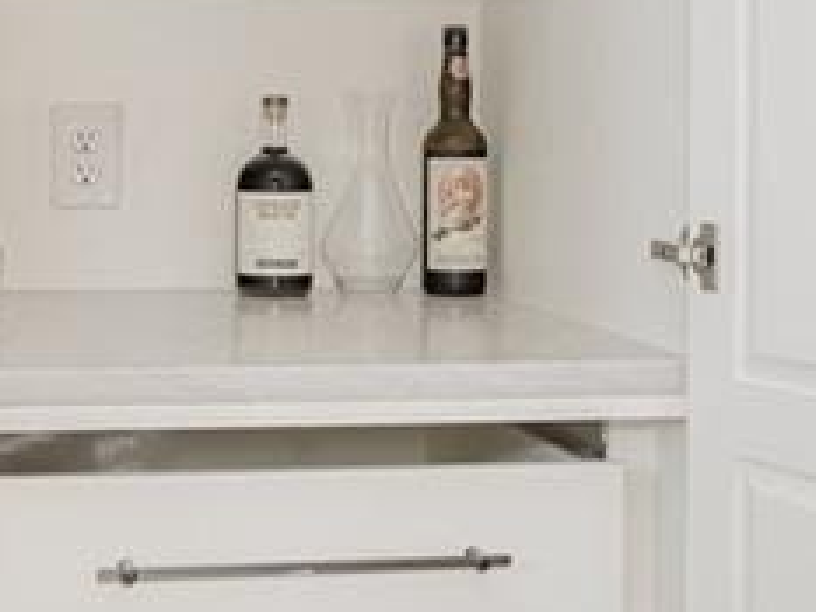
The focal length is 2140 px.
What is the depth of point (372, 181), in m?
2.617
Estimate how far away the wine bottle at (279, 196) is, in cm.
253.1
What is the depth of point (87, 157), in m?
2.586
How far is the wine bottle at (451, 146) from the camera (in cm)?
255.7
